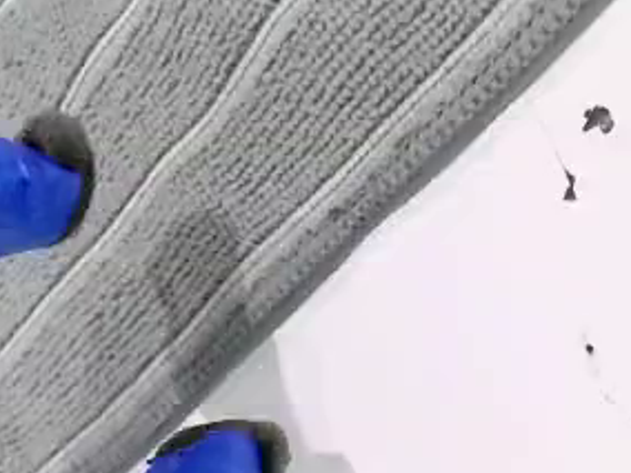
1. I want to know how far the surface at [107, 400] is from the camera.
Its depth is about 0.159 metres.
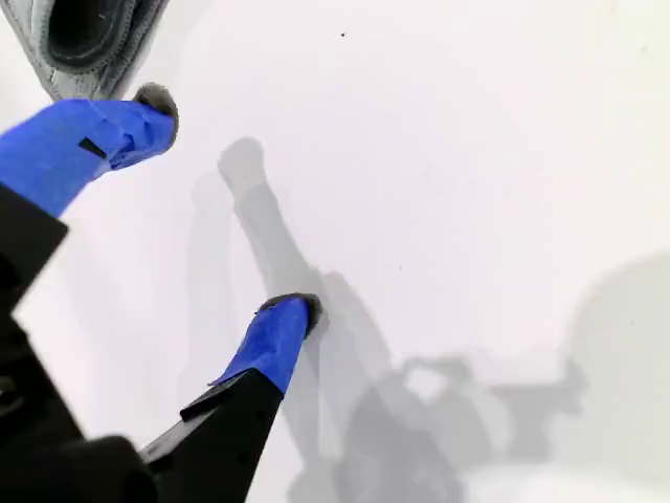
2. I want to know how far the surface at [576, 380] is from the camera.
Its depth is about 0.109 metres.
